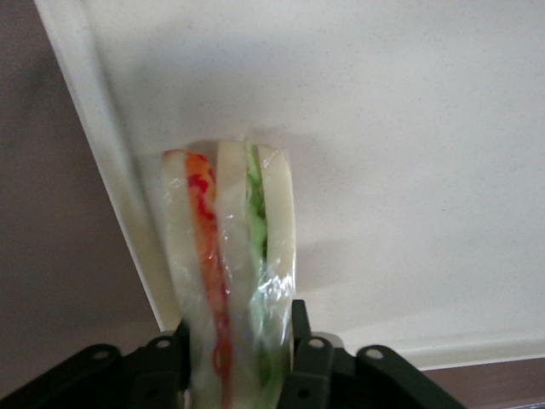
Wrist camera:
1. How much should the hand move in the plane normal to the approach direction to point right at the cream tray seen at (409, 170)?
Right by 7.9 cm / up by 7.0 cm
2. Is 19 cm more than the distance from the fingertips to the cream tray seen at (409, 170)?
Yes
